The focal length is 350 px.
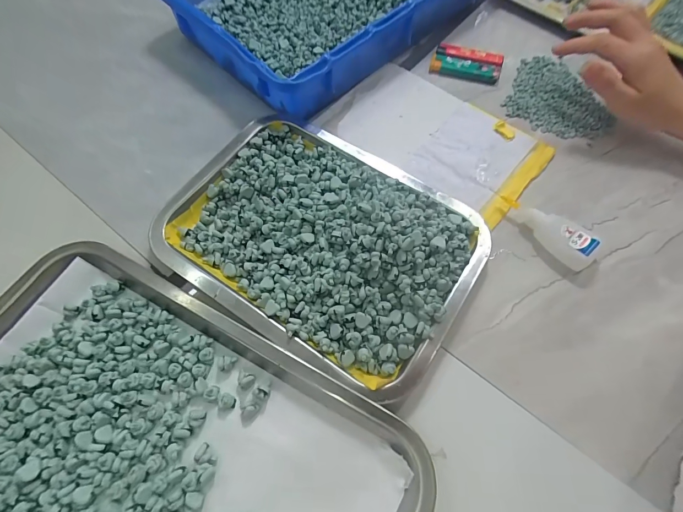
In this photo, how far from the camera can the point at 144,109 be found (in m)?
0.40

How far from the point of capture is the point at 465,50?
1.426 feet

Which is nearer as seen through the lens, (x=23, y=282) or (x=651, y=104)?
(x=23, y=282)

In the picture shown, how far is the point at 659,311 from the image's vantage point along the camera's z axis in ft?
0.96

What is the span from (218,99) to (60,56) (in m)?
0.23

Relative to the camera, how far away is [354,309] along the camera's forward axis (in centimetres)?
27.7

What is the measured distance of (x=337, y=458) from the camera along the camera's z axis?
0.24m

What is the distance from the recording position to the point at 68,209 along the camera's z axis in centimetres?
34.8

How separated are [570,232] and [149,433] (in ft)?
1.21

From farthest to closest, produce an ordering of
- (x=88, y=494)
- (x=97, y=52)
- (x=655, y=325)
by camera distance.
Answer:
(x=97, y=52), (x=655, y=325), (x=88, y=494)

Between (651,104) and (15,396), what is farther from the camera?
(651,104)

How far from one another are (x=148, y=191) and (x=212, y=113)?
0.12 meters

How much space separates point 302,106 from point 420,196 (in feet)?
0.53

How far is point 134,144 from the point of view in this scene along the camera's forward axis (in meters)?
0.38

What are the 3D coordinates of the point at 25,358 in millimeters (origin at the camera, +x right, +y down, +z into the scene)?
(-243, 79, 268)

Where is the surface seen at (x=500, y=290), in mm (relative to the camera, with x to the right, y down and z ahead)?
(139, 31, 304)

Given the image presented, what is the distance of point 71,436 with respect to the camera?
9.61 inches

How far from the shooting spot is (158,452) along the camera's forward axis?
0.24m

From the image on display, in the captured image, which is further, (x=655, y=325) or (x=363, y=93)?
(x=363, y=93)

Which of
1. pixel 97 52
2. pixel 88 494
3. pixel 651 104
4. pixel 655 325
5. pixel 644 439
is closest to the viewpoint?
pixel 88 494

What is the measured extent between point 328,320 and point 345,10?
420mm

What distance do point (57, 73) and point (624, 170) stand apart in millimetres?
662

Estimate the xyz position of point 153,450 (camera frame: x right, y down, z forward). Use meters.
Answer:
(-0.130, 0.135, 0.241)
